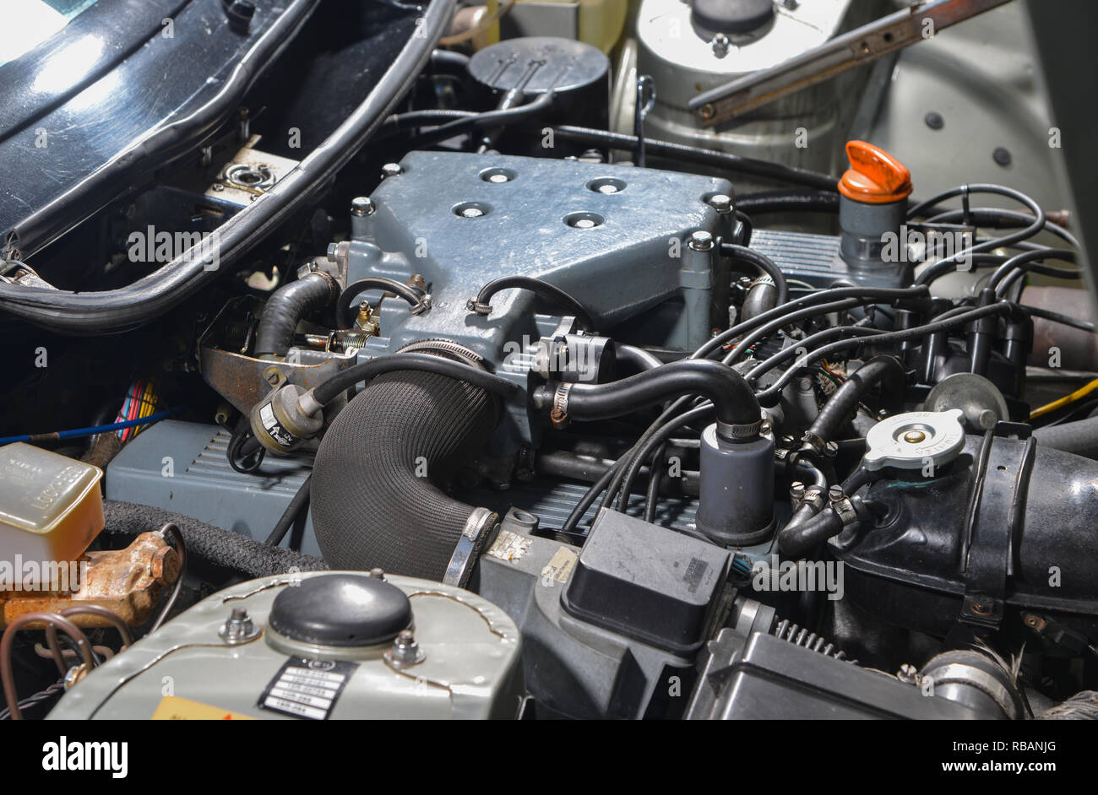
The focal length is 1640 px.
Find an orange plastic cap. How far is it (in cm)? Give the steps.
Location: (874, 175)
Opposite edges: (846, 156), (910, 194)
Size in the image = √((910 − 846)² + (194 − 156)²) = 74 px
Actual size ≈ 5.9 cm
Distance from the camera = focal length × actual size ÷ size in the image = 1640 × 5.9 ÷ 74 = 130.8 cm
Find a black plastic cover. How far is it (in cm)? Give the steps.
Location: (646, 581)
Opposite edges: (578, 564), (716, 601)
Size in the image = √((716 − 578)² + (601 − 564)²) = 143 px
Actual size ≈ 8.2 cm
Distance from the camera = focal length × actual size ÷ size in the image = 1640 × 8.2 ÷ 143 = 94.0 cm
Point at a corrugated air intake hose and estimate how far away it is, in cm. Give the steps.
Location: (398, 473)
Opposite edges: (356, 567), (450, 354)
Size in the image = √((450 − 356)² + (567 − 354)²) = 233 px
Actual size ≈ 14.7 cm
Distance from the camera = focal length × actual size ÷ size in the image = 1640 × 14.7 ÷ 233 = 103.5 cm
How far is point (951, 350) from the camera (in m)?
1.251
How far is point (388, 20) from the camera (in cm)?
143.3
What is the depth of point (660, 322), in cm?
121.2
